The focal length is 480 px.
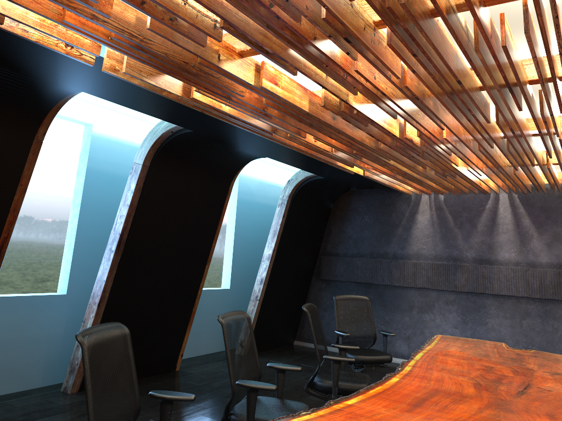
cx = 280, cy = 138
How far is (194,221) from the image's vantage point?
260 inches

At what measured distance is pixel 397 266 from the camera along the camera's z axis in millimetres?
8772

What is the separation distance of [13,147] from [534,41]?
4365 millimetres

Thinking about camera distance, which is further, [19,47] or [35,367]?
[35,367]

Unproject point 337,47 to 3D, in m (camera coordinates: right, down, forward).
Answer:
(0.37, -0.59, 3.12)

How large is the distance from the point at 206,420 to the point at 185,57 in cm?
381

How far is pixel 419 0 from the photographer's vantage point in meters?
2.56

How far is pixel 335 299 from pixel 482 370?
2412mm

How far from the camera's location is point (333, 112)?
410 cm

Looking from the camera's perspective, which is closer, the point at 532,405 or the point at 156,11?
the point at 156,11

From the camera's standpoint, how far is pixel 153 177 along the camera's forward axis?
5902 millimetres

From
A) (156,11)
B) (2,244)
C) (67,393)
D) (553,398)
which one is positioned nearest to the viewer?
(156,11)

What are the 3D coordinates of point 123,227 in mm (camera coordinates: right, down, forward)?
(-1865, 1061, 5708)

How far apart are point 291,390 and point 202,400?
4.13 ft

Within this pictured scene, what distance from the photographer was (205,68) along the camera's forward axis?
11.4 ft

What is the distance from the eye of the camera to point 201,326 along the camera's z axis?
806cm

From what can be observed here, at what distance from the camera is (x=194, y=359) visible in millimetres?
7691

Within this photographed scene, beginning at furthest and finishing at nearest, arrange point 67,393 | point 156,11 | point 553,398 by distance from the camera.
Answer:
point 67,393 → point 553,398 → point 156,11

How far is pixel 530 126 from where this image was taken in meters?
5.08

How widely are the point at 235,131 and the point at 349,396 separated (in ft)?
10.1

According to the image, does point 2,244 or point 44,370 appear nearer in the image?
point 2,244

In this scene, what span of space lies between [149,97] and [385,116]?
86.8 inches

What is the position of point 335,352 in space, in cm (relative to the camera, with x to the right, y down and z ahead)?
(101, 401, 901)
